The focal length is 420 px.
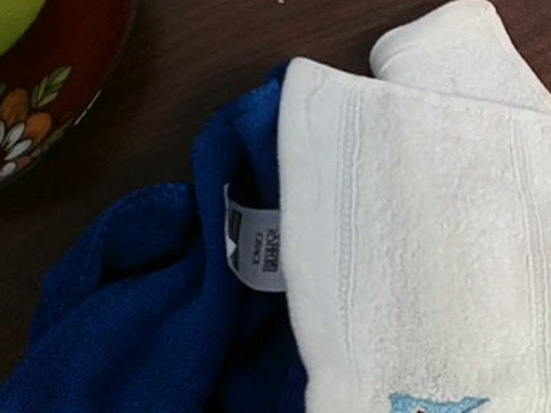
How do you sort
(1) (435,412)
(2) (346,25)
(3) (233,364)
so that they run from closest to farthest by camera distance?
1. (1) (435,412)
2. (3) (233,364)
3. (2) (346,25)

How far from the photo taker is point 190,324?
0.122 meters

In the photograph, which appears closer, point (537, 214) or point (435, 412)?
point (435, 412)

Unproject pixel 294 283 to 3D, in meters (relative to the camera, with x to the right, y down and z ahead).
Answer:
(0.005, 0.020, 0.110)

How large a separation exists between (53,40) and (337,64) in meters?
0.140

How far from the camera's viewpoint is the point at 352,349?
110 mm

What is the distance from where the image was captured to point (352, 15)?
0.185 metres

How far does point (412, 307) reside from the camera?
11.8 cm

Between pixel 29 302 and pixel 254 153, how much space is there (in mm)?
119

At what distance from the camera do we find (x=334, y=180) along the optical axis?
0.424 feet

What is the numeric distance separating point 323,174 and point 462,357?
7.0cm

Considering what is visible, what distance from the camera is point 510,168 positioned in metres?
0.139

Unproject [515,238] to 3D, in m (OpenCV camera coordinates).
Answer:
(0.081, 0.010, 0.127)

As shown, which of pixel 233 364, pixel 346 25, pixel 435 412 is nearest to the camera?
pixel 435 412

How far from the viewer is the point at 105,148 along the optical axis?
0.572ft

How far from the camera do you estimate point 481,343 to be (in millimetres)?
112

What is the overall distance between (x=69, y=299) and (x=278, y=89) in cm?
9.7

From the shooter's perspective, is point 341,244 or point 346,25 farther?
point 346,25

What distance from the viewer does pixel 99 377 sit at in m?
0.116

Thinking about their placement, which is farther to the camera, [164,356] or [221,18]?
[221,18]

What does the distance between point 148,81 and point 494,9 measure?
16.6 centimetres

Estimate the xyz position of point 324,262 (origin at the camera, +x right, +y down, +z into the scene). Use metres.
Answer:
(0.014, 0.016, 0.118)

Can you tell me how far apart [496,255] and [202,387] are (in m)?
0.103
